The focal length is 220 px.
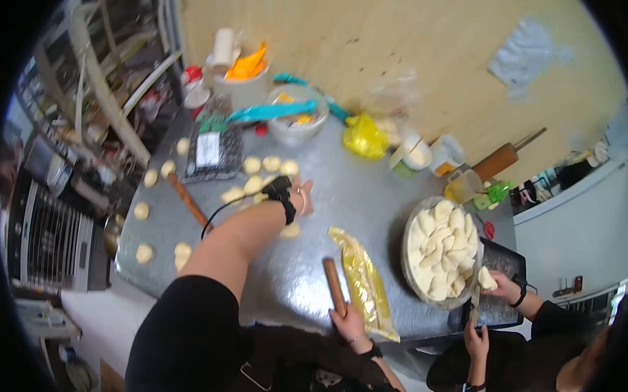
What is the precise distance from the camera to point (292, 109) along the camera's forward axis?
2.136 feet

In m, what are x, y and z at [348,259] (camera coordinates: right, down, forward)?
(0.094, 0.176, 0.571)

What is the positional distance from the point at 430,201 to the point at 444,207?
0.064 metres

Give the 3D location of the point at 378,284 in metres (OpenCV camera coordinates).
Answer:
(0.180, 0.250, 0.551)

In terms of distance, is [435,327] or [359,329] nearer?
[359,329]

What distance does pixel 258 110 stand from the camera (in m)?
0.595

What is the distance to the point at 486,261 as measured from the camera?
2.345ft

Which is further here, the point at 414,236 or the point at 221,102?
the point at 414,236

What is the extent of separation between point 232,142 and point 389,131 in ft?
1.894

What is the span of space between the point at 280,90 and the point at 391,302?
2.619ft

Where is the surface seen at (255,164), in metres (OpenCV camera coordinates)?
(-0.185, -0.098, 0.654)

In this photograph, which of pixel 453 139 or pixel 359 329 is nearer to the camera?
pixel 359 329

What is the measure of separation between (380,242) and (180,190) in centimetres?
64.4

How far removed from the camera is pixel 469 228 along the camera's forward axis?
0.582 metres

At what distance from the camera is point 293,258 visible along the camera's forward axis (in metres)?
0.579

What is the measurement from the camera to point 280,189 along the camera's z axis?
1.438 feet

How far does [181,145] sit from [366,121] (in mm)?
636

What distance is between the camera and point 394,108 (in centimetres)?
69.3

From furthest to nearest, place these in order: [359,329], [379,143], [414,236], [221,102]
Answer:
[379,143], [414,236], [221,102], [359,329]

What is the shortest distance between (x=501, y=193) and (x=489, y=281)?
1.498ft

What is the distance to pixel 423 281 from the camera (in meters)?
0.595

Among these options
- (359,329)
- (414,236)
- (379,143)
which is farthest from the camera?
(379,143)

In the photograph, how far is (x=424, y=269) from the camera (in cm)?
62.1
